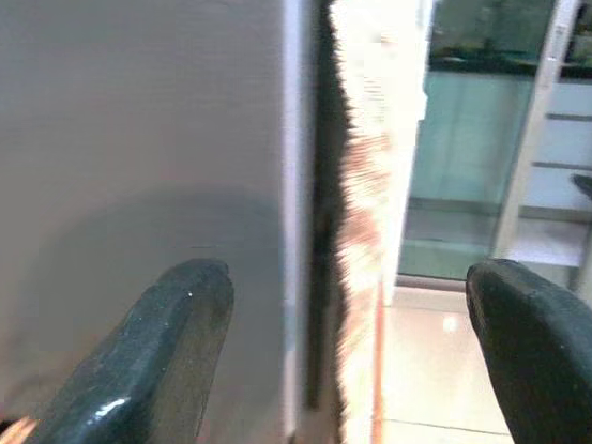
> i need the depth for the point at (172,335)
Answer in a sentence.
The depth is 6.7 centimeters.
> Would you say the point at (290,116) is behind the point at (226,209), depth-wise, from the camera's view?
nope
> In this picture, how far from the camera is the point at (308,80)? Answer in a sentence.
The point at (308,80) sits about 16.1 centimeters away.
